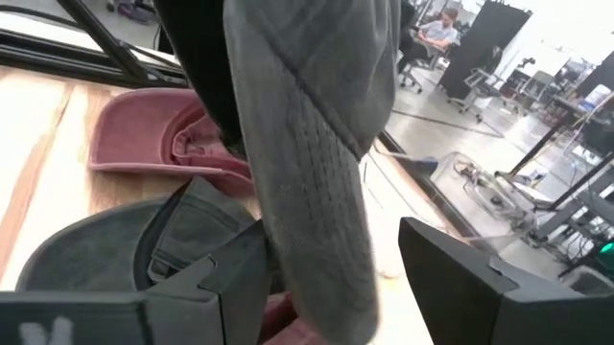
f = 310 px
Find the gripper displacement, left-right and up-down in the camera view, that aligns it with the hanging hat at pixel (317, 192). Report lengths in centimetres. Return JSON. Use signs: + is left and down.

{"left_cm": 0.8, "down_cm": -2.0}

